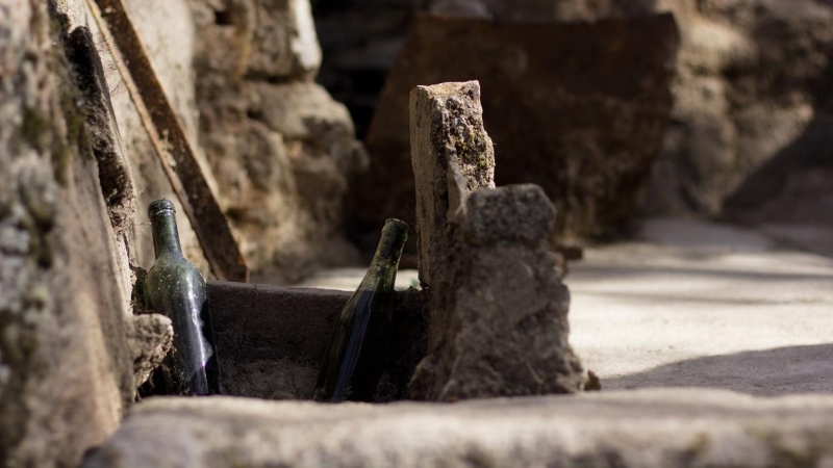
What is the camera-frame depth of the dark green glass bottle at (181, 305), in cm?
276.7
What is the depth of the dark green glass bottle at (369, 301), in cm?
281.7
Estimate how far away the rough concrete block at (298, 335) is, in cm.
290.3
